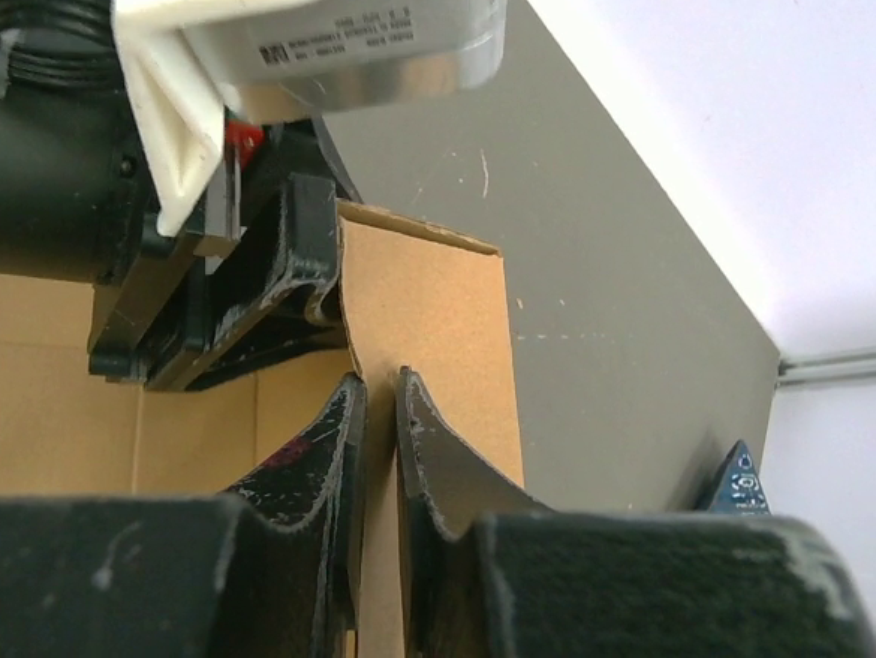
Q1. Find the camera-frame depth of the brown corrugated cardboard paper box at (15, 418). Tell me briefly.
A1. Looks like 24.8 centimeters.

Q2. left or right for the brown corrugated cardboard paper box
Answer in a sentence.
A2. Pretty sure it's left.

